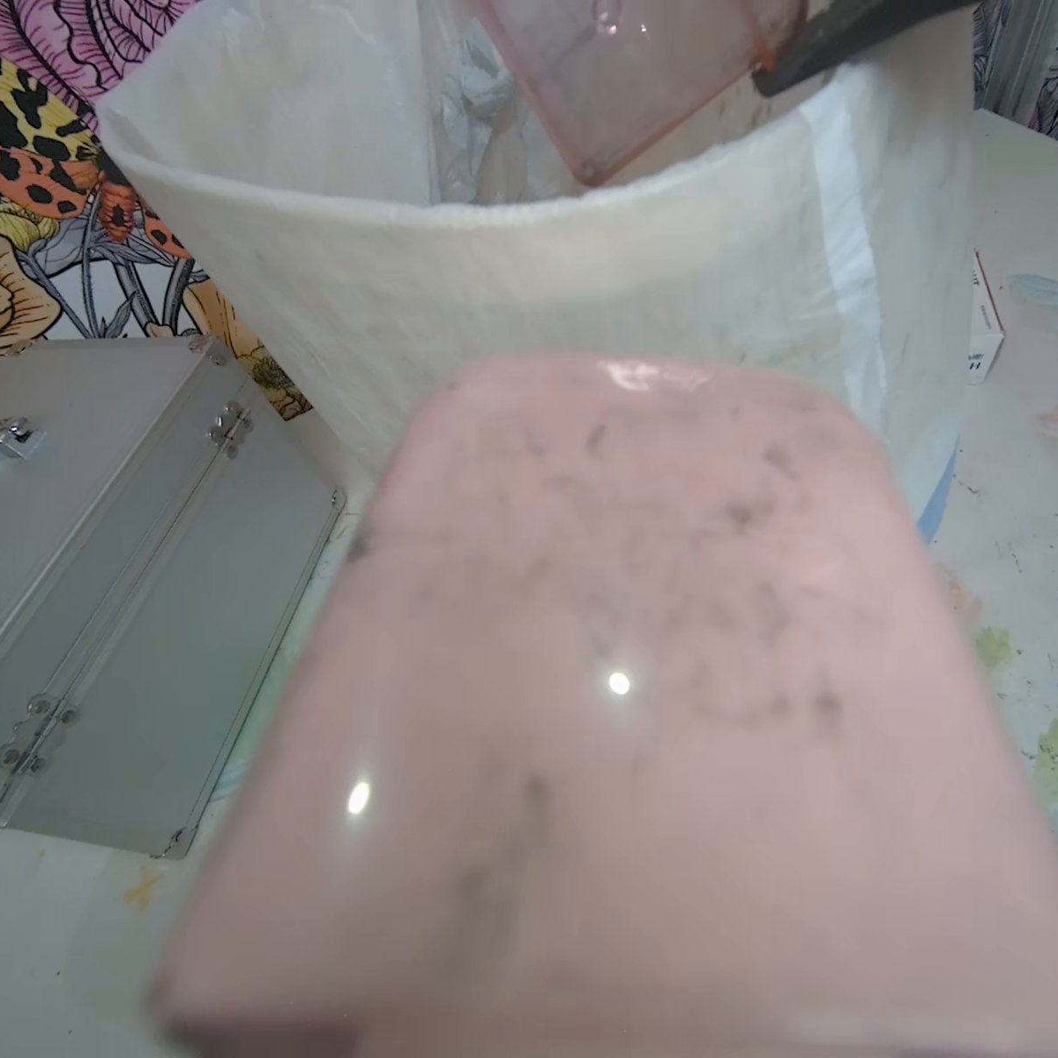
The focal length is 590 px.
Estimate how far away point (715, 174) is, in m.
0.113
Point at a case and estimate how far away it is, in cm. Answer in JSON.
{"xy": [41, 607], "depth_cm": 27.8}
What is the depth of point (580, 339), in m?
0.135
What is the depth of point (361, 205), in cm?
12.5
